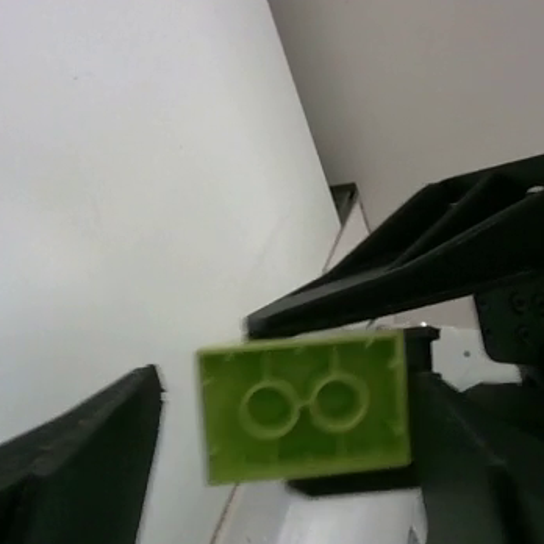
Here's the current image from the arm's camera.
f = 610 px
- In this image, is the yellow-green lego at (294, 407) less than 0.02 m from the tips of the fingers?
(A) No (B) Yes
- B
